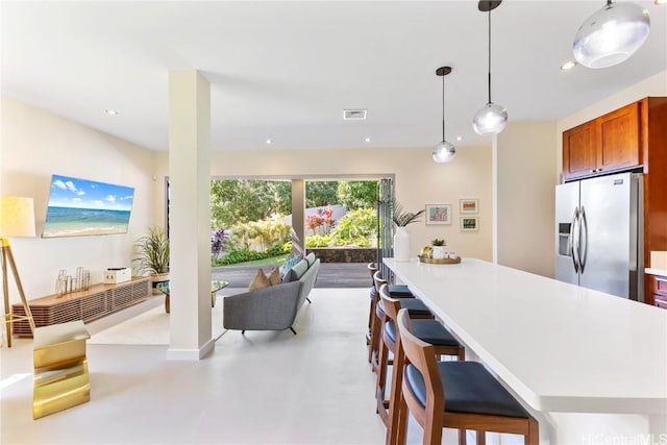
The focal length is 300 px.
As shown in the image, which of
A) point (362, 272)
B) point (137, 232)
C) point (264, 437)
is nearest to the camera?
point (264, 437)

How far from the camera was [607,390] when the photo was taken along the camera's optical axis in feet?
2.27

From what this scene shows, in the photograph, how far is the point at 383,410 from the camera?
1.91m

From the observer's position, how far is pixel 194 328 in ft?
9.34

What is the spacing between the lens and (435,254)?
9.30 feet

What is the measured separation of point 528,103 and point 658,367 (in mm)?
3755

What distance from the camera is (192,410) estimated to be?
2.10 metres

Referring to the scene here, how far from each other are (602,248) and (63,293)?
20.7 ft

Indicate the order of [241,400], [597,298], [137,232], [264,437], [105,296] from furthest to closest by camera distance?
[137,232] > [105,296] > [241,400] > [264,437] > [597,298]

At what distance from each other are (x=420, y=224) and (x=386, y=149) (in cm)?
160

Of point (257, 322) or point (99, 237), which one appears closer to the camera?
point (257, 322)

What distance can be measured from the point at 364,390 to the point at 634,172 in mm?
3236

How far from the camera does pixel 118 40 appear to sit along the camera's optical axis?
2354mm

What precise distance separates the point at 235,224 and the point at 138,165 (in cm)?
483

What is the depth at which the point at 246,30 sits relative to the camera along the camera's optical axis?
7.35 ft

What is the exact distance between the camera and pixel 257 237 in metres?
10.2

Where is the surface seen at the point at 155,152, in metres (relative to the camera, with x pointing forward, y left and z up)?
(5.96, 3.57, 1.40)

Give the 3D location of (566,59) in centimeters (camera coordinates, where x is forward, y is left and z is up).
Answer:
(266, -209, 146)

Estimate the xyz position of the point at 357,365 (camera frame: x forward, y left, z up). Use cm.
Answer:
(276, -23, -133)

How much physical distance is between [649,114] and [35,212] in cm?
669

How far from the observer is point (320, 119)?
13.7ft

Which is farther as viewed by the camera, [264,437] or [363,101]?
[363,101]

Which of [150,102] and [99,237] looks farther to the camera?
[99,237]
